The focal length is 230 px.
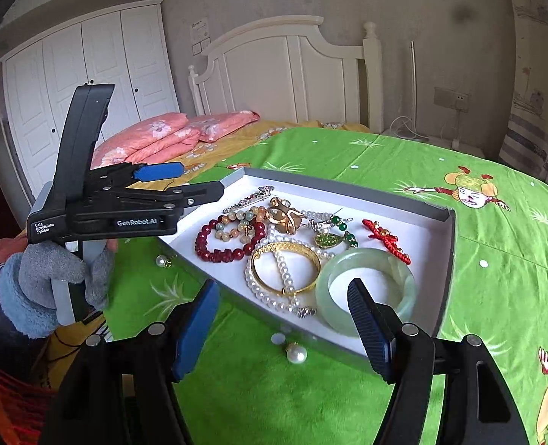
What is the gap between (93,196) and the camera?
128mm

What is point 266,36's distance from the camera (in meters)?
1.075

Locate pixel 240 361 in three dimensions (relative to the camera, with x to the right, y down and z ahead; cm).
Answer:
(-2.5, 10.0, 14.6)

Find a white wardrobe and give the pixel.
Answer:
[81,70]

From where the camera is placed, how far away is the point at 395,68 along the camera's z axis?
82.3 cm

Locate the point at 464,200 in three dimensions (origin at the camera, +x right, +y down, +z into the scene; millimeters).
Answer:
(259, -31, 240)

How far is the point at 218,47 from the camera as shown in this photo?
131.7cm

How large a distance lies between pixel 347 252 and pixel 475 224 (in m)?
0.183

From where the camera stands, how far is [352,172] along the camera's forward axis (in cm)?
34.5

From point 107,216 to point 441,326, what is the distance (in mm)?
216

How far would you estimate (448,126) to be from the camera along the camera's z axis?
0.806m

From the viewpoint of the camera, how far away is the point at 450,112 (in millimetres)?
762

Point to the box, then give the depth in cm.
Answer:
[330, 348], 12.5 cm

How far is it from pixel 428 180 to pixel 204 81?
6.235 feet

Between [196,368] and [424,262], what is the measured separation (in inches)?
8.44

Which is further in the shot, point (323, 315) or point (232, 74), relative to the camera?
point (232, 74)

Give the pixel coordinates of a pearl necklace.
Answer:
(287, 283)

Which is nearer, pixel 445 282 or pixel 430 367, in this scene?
pixel 430 367

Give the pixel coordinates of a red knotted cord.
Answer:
(386, 238)

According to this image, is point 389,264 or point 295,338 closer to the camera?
point 295,338

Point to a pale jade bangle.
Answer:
(333, 282)

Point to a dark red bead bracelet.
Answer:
(221, 254)

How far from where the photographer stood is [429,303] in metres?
0.145
